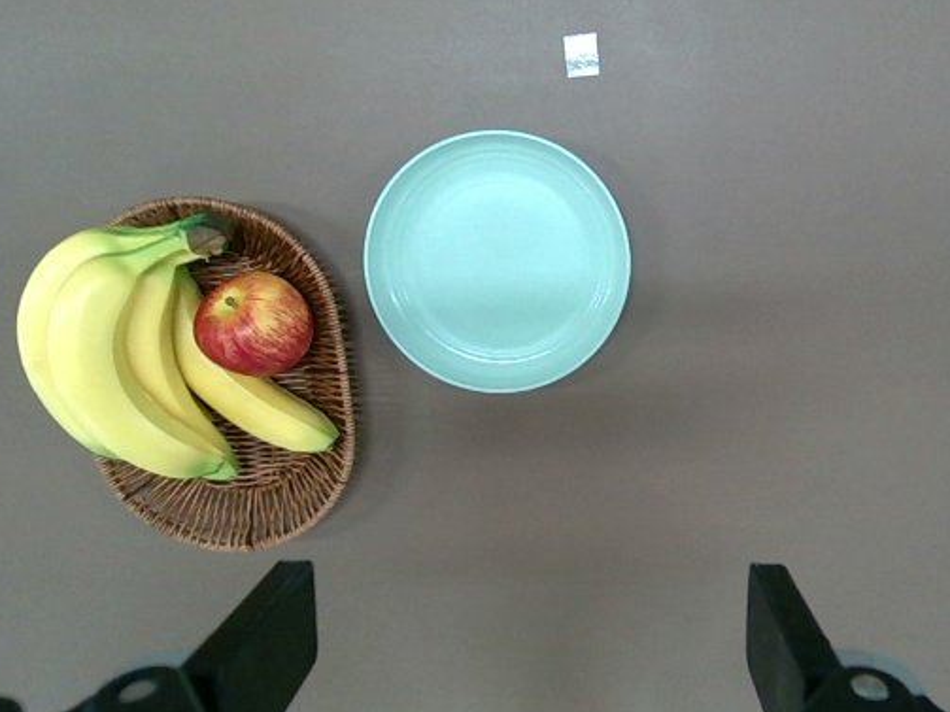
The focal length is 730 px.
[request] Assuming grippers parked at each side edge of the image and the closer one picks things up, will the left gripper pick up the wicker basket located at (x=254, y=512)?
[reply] Yes.
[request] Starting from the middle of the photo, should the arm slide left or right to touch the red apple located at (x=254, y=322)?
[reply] Left.
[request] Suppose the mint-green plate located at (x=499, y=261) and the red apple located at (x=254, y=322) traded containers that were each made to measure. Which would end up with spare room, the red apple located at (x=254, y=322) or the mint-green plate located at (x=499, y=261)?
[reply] The red apple.
